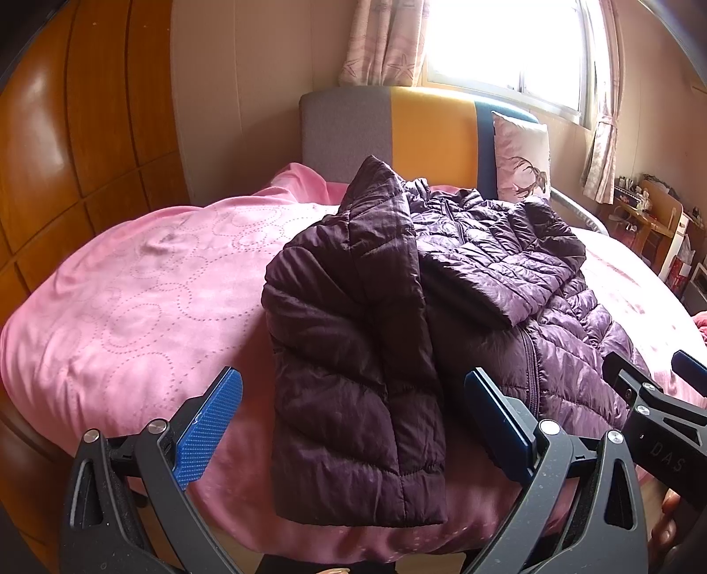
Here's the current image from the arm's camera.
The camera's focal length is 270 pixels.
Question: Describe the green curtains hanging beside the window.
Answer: The curtains beside the window are not green; they are a pale pinkish colour with a pattern.

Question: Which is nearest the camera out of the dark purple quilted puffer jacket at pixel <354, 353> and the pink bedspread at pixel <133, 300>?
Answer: The dark purple quilted puffer jacket.

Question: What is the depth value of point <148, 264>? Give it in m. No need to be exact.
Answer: Around 0.42 m.

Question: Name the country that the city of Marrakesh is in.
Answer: Marrakesh is in Morocco.

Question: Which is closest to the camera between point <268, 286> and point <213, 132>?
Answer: Point <268, 286>.

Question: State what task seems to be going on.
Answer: Folding a jacket on a bed

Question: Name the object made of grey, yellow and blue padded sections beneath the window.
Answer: A headboard

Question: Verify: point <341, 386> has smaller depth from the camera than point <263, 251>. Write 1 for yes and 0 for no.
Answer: 1

